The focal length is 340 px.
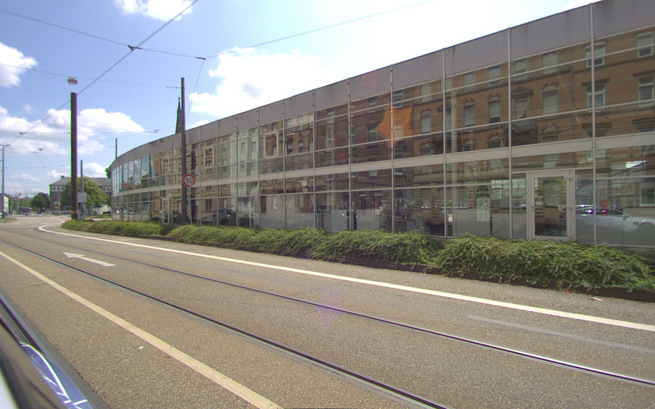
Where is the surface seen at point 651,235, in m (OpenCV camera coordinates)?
(9.29, 0.87, 9.62)

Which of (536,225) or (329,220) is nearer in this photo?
(536,225)

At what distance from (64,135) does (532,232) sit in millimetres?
23688

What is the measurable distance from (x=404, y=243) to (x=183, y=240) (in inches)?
419

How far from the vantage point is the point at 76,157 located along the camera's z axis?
109 ft

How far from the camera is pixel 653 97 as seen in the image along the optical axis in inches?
355

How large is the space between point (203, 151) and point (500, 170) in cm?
2872

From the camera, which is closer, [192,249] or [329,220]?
[192,249]

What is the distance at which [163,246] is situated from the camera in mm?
14293

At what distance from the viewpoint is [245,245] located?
40.2ft

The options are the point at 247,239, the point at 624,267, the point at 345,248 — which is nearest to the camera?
the point at 624,267

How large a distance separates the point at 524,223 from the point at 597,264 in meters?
6.11

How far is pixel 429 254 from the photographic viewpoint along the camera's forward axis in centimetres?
823

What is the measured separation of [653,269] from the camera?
555 cm

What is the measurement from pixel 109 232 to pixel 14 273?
47.5ft

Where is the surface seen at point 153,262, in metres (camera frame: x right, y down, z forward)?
(-4.74, 1.61, 9.52)

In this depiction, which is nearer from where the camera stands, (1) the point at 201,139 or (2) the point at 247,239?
(2) the point at 247,239

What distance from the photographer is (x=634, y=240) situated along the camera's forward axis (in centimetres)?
983

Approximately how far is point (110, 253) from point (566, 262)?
13.3 meters

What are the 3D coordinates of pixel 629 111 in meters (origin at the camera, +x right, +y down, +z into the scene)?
(16.69, -4.83, 18.49)

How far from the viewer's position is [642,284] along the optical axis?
5483 millimetres

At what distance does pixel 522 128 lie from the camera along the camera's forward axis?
21.9 metres

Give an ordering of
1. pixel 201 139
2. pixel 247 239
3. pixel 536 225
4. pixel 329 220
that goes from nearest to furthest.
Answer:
pixel 536 225 → pixel 247 239 → pixel 329 220 → pixel 201 139
